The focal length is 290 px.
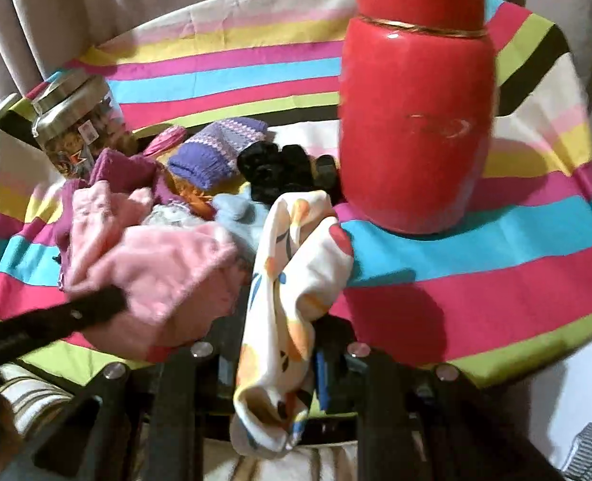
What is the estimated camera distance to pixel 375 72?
0.15 m

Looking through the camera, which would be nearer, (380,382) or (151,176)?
(380,382)

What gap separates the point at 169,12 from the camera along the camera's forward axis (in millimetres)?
412

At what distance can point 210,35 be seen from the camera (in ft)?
1.49

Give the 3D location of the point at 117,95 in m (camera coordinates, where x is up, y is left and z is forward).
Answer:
(0.288, 0.361, 0.462)

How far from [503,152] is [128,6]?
2.280 feet

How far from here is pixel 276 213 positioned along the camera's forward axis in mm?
121

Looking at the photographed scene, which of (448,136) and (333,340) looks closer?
(333,340)

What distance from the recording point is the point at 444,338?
7.34 inches

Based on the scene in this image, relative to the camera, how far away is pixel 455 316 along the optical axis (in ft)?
0.64

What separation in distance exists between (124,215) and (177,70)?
436 mm

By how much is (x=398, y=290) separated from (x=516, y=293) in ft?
0.35

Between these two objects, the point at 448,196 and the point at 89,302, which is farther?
the point at 448,196

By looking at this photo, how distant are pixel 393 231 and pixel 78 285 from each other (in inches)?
9.64

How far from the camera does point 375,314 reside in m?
0.21

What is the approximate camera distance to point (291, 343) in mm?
82

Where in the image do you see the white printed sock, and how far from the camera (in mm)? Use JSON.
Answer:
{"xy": [297, 282], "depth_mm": 93}

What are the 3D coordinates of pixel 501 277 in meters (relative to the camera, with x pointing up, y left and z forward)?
(-0.034, -0.171, 0.201)

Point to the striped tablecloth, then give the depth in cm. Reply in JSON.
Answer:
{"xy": [493, 263], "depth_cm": 20.9}
